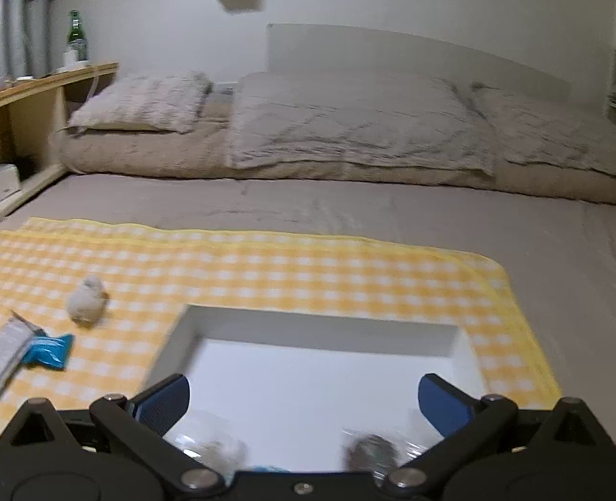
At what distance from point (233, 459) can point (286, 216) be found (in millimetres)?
486

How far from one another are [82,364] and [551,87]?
5.256 ft

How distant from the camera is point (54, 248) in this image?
21.40 inches

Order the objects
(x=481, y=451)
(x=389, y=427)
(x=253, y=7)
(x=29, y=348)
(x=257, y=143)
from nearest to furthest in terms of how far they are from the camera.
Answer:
(x=481, y=451), (x=389, y=427), (x=29, y=348), (x=257, y=143), (x=253, y=7)

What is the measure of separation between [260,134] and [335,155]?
0.630ft

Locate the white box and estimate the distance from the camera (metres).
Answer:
(323,335), 0.383 metres

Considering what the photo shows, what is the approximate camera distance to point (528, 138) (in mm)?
850

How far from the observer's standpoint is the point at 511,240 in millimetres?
641

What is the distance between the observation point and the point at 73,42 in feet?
2.96

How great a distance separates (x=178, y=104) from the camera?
2.870ft

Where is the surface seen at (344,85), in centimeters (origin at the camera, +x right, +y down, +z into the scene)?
(10.6, -48.2, 94.9)

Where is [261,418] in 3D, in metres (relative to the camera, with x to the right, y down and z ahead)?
(-0.045, 0.160, 0.311)

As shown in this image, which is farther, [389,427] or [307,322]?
[307,322]

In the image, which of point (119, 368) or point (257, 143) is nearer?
point (119, 368)

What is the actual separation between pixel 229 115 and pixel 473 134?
0.67 meters

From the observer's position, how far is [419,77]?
1.01 meters

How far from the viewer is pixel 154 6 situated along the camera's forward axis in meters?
0.94

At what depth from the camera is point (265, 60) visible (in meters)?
1.07
